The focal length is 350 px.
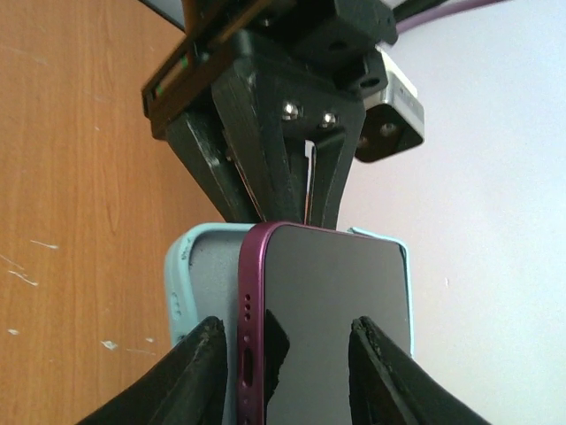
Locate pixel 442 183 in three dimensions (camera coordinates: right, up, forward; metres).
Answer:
(0.251, 0.042, 0.541)

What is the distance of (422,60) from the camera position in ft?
1.954

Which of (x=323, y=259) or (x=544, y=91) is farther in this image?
(x=544, y=91)

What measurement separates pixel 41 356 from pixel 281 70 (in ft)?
0.881

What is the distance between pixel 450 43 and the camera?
0.571 m

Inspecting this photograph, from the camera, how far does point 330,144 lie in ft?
0.478

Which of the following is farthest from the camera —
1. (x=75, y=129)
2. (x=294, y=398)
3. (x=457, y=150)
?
(x=457, y=150)

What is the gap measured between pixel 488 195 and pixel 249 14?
499 millimetres

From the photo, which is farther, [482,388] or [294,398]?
[482,388]

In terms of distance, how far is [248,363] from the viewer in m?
0.086

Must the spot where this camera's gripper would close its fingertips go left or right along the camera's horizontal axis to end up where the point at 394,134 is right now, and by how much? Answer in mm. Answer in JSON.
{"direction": "right", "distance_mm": 58}

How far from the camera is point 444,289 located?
513 millimetres

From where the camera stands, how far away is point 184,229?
1.293 ft

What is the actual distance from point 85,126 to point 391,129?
29.5cm

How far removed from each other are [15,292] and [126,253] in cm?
9.3

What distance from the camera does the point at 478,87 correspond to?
0.533m

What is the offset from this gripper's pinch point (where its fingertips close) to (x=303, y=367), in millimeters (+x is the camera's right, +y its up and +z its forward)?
(4, -11, 1)

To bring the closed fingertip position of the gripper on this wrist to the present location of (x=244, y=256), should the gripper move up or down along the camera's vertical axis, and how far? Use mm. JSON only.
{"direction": "up", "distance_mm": 21}

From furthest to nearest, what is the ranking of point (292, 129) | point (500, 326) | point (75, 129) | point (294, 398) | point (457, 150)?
point (457, 150), point (500, 326), point (75, 129), point (292, 129), point (294, 398)

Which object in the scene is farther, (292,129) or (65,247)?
(65,247)

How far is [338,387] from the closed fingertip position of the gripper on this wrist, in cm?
3.3

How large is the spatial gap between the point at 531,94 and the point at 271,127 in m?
0.537

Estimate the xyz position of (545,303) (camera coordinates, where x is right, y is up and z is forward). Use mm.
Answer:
(337, -119, 440)

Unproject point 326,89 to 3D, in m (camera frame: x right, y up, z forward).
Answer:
(0.017, 0.046, 0.132)

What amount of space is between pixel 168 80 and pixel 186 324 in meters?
0.097

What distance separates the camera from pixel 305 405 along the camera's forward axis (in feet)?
0.315

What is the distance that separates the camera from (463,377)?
479 mm
